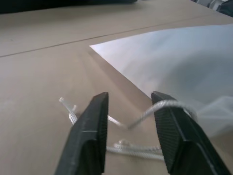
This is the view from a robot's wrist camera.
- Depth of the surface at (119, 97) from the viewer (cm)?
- 15.5cm
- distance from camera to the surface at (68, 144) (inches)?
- 2.4in
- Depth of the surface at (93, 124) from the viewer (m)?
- 0.065m
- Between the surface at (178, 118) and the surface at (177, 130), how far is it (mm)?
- 6mm
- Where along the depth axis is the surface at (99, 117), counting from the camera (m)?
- 0.068m
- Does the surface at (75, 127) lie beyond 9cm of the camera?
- no
